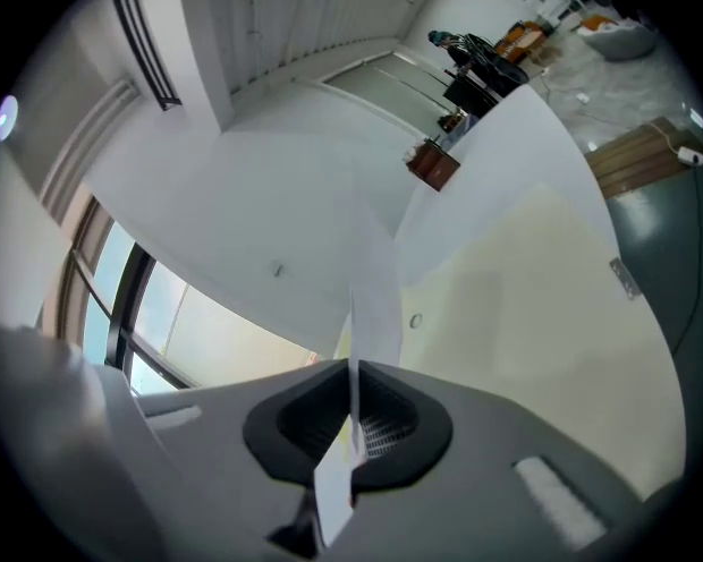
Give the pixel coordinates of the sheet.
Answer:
(371, 274)

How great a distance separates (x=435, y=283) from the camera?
0.930ft

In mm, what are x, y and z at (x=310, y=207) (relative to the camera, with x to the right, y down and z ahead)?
(-297, -522, 1149)

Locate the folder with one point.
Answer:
(335, 492)

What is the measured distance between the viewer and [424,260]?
0.36 meters

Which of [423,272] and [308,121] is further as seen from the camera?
[308,121]

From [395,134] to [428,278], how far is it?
1.91 metres

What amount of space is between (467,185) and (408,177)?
1329mm

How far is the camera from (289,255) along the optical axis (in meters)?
1.09

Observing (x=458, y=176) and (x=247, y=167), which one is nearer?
(x=458, y=176)

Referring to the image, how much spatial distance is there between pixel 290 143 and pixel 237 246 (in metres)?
0.97

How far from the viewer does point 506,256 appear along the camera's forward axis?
164 mm

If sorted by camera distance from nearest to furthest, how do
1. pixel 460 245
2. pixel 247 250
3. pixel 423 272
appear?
pixel 460 245
pixel 423 272
pixel 247 250

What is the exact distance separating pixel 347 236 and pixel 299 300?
21.80 inches

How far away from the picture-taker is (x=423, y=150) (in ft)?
1.34

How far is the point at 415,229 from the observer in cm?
49.6

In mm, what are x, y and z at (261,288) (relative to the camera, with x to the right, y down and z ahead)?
(-581, 49, 1033)

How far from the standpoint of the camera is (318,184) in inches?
46.37

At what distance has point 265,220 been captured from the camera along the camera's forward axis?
1072mm
